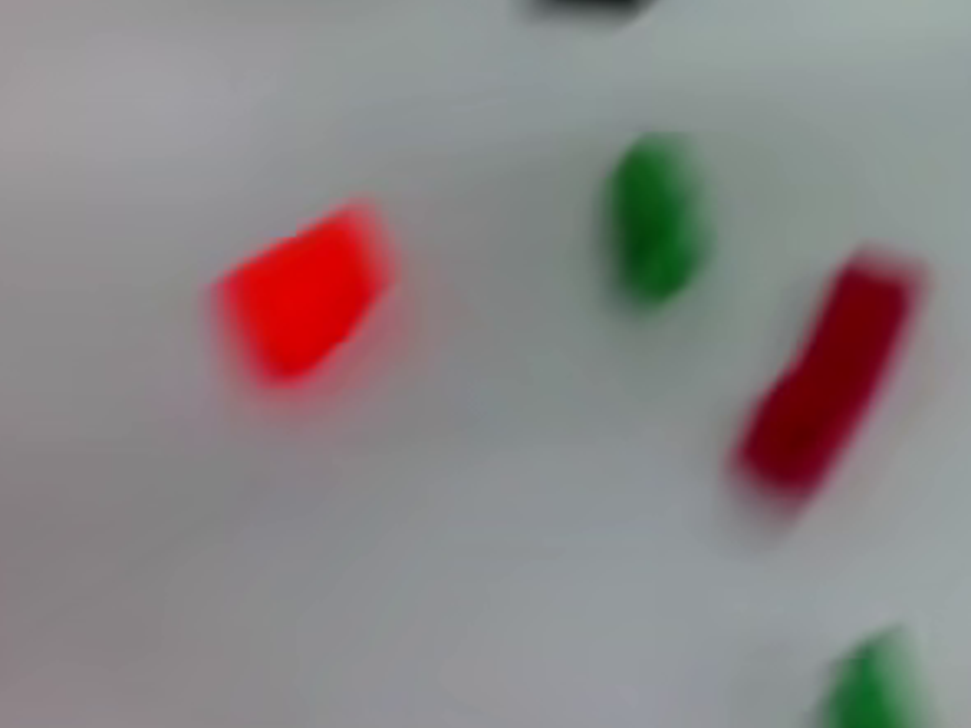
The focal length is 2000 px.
width of the small red block at [304, 298] more than 5 centimetres?
(a) No (b) Yes
Answer: a
Would moving the small red block at [304, 298] left or right bring it to the horizontal centre of the image?
(a) left (b) right
Answer: b
